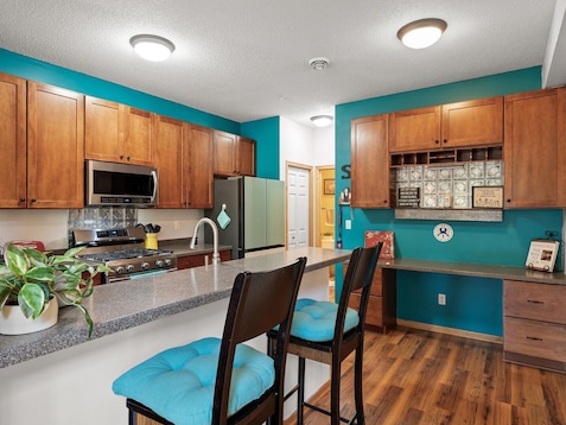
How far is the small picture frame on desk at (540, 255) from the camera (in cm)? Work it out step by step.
Edges: (545, 239), (539, 271)
Actual size: about 29.1 cm
Apparent size = sqrt((545 - 539)^2 + (271 - 239)^2) = 33 px
Focal length: about 360 px
Depth = focal length * actual size / apparent size = 360 * 29.1 / 33 = 317.5 cm
